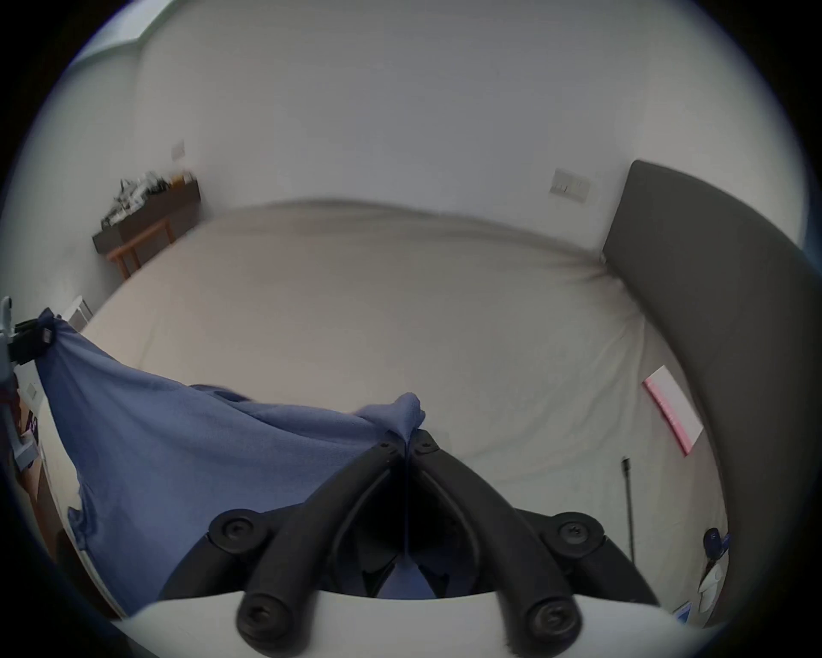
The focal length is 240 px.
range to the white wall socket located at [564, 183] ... 758 millimetres
